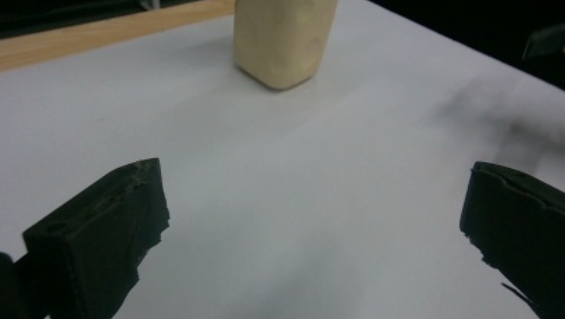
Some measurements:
**Question:** dist the surface at <354, 122> to the holder @ <286, 35>? (in cm) Round it.
**Answer:** 11 cm

**Question:** Along the optical axis, what's the offset from the surface at <17, 165> to the surface at <354, 122>? (in cm) Round it.
**Answer:** 10 cm

**Question:** Verify: the surface at <196, 261> has smaller depth from the camera than the holder @ <286, 35>.
**Answer:** yep

**Question:** Where along the depth axis is the surface at <47, 144>, counting from the camera? (in cm) Round it.
**Answer:** 23 cm

**Question:** Estimate the distance between the camera and the surface at <272, 187>. (in cm) Round it.
**Answer:** 24 cm

**Question:** Would the surface at <285, 118> be more than 14 cm from the camera in this shot?
**Answer:** yep

**Question:** what depth is the surface at <90, 7> at
(in cm) Round it.
**Answer:** 161 cm

**Question:** What's the straight distance from the surface at <90, 7> over to the surface at <272, 187>? (in cm) Round it.
**Answer:** 190 cm

